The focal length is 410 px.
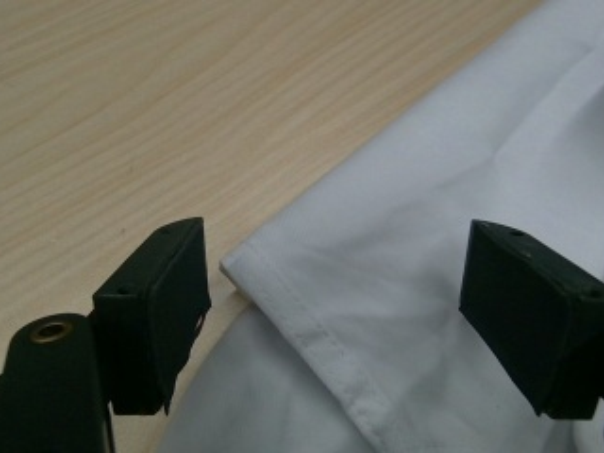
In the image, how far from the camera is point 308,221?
10.4 centimetres

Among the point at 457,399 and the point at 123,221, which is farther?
the point at 123,221

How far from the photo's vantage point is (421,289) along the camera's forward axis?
10.0cm

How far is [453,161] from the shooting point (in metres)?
0.129

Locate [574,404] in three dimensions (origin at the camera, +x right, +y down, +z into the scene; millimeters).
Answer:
(47, 31, 70)

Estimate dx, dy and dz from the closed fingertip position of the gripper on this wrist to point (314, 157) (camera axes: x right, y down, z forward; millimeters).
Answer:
(-5, -32, 42)

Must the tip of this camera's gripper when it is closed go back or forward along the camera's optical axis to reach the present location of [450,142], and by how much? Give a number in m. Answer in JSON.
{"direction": "forward", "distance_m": 0.022}

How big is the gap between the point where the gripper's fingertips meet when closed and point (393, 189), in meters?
0.024

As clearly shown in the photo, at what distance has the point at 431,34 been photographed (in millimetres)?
193

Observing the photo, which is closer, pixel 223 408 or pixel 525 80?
pixel 223 408

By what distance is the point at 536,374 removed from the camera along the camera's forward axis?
73 mm

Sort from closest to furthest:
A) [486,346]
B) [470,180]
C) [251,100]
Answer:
1. [486,346]
2. [470,180]
3. [251,100]

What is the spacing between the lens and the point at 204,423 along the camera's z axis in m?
0.086

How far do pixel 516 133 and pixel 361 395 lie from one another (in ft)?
0.360

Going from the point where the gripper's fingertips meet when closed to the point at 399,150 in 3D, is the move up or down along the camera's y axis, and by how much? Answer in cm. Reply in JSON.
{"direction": "up", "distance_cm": 3.0}

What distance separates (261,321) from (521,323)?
5.4 centimetres

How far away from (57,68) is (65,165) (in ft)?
0.200

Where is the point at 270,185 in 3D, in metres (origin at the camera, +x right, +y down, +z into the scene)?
(-0.011, -0.015, 0.147)

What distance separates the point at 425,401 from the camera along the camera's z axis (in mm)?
89

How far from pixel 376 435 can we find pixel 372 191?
0.199 ft

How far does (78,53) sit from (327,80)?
118 mm

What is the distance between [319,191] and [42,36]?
0.178m

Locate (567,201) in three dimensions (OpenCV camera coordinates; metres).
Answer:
(0.082, -0.008, 0.127)

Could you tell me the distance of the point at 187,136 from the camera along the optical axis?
0.526 feet

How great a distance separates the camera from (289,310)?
9.4cm

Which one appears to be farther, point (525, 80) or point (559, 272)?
point (525, 80)

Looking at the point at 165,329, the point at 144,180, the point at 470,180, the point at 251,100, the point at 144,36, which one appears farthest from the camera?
the point at 144,36
